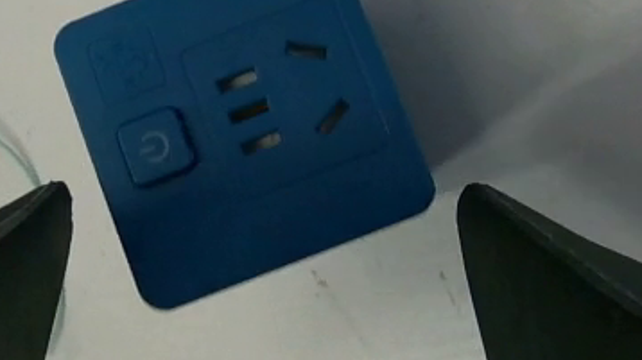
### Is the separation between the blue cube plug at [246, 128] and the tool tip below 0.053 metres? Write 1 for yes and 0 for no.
1

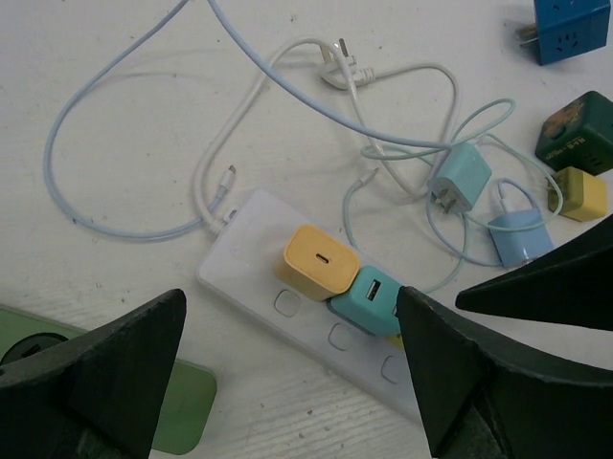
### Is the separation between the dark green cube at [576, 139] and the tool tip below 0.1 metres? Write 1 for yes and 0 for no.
0

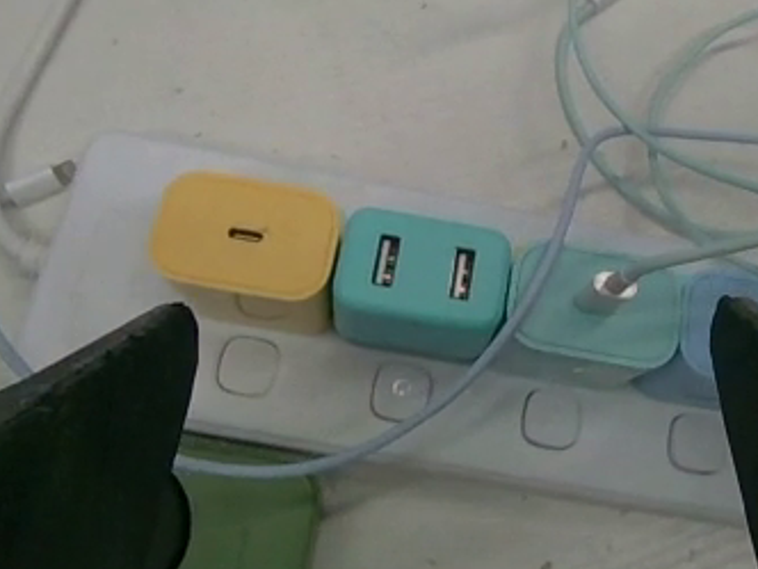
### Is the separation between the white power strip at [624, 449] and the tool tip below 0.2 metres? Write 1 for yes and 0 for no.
1

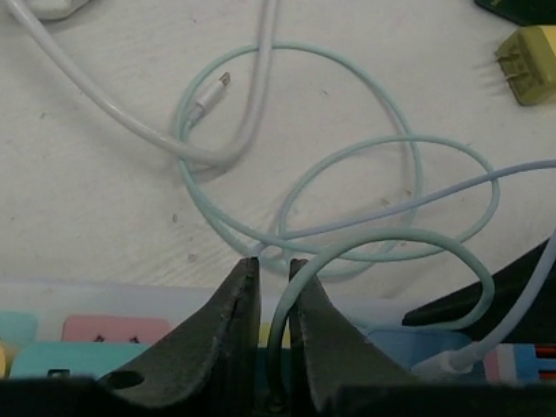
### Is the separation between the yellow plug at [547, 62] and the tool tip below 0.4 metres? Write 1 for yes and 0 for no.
1

